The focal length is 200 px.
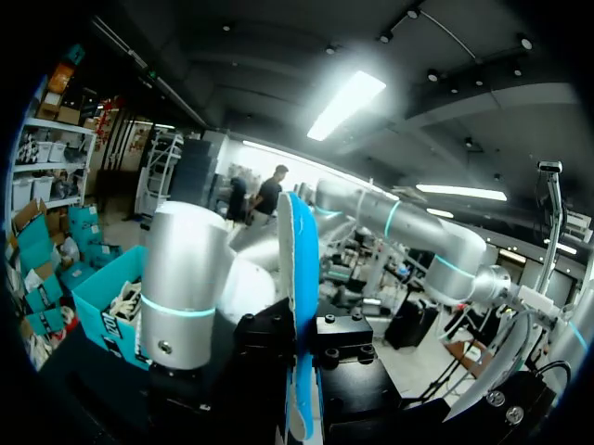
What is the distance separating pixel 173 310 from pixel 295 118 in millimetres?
4275

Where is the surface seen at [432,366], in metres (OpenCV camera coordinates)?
(1.462, 1.569, 1.420)

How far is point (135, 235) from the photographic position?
2.20 metres

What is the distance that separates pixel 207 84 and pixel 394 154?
421.0 centimetres

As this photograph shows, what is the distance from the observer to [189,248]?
171 mm

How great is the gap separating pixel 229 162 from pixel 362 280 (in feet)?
13.64

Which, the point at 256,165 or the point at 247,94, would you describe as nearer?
the point at 247,94

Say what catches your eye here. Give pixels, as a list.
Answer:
- insole (298, 268)

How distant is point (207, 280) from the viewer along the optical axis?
0.18m

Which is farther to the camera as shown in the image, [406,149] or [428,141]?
[406,149]

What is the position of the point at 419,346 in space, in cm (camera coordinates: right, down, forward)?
(148.3, 150.9, 183.0)

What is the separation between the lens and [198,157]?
1538mm

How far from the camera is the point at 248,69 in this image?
2307mm

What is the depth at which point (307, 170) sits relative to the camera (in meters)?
4.89

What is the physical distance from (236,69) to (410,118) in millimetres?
2803

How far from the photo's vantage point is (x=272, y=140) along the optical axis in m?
4.49

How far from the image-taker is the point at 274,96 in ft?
9.94

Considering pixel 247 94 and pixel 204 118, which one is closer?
pixel 247 94
